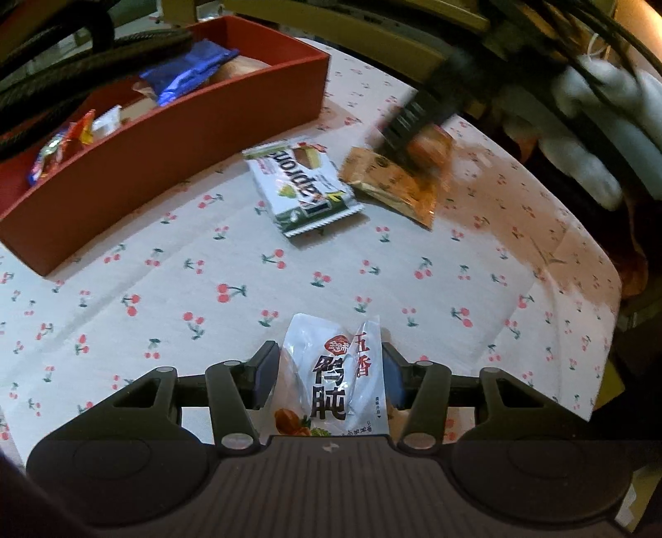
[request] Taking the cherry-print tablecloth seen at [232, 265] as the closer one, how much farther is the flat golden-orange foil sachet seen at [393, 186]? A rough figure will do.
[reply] It's 3 centimetres deeper.
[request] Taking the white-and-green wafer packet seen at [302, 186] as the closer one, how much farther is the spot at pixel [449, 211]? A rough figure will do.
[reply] It's 3 centimetres deeper.
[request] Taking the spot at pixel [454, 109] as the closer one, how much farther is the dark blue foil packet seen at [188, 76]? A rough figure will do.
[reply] It's 4 centimetres deeper.
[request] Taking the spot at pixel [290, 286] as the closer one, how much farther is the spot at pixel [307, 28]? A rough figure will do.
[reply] It's 25 centimetres deeper.
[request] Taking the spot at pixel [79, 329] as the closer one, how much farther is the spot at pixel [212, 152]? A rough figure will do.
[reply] It's 6 centimetres deeper.
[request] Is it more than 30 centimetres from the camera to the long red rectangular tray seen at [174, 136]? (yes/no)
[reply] No.
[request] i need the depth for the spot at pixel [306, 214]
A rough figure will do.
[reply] Maybe 20 centimetres.
